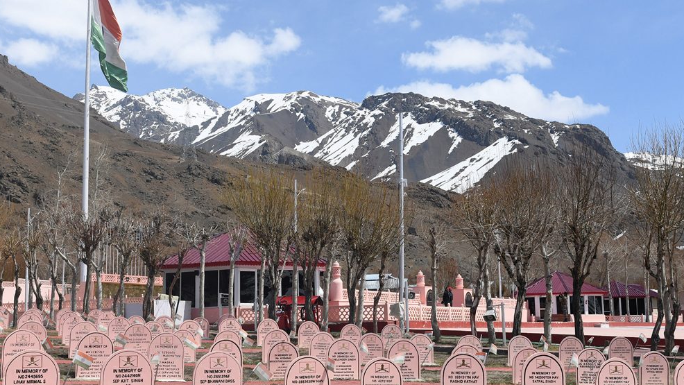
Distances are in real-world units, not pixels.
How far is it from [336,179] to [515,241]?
747 centimetres

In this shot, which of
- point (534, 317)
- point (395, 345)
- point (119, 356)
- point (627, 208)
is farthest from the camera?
point (534, 317)

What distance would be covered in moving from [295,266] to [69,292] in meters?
34.8

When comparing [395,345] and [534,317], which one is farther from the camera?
[534,317]

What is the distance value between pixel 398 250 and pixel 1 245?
24171 mm

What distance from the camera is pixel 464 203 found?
28775 mm

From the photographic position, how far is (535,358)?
10315mm

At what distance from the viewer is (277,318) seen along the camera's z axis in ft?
107

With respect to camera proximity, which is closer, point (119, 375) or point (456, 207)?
point (119, 375)

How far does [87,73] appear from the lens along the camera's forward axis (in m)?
30.1

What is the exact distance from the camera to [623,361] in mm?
10128

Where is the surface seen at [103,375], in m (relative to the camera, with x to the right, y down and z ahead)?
(-2.54, 1.95, 8.59)

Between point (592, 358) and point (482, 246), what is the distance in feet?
42.4

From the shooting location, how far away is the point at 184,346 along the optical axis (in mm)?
14408

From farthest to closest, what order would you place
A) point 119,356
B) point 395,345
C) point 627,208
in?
point 627,208, point 395,345, point 119,356

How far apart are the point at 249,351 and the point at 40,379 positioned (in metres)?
11.5

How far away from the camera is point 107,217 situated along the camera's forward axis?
99.0 feet

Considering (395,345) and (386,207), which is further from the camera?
(386,207)

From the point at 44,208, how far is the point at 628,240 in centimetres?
5363

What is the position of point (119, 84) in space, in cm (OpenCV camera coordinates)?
(-859, -415, 3101)

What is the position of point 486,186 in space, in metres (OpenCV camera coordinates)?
(5.40, -0.24, 30.48)

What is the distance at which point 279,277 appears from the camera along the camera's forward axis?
1136 inches

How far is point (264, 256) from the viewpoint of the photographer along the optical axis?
3274 cm
